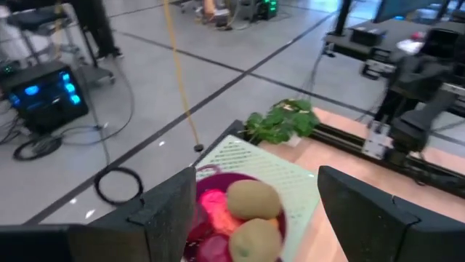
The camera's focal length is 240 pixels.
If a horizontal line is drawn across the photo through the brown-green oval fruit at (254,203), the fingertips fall above it.
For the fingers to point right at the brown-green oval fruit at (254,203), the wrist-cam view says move down.
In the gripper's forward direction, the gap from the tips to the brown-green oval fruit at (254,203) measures 145 millimeters.
